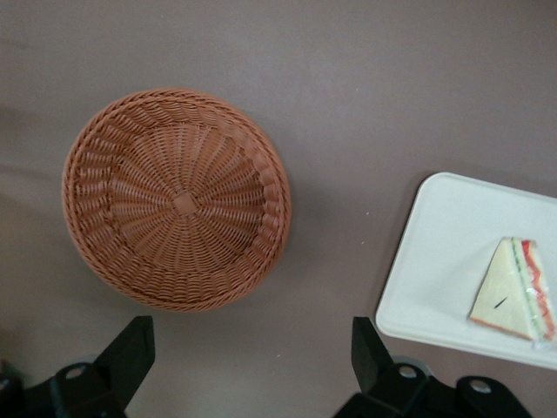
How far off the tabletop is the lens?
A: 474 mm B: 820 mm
A
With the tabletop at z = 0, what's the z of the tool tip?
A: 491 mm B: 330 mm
B
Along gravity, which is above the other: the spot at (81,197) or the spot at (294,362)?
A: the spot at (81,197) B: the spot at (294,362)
A
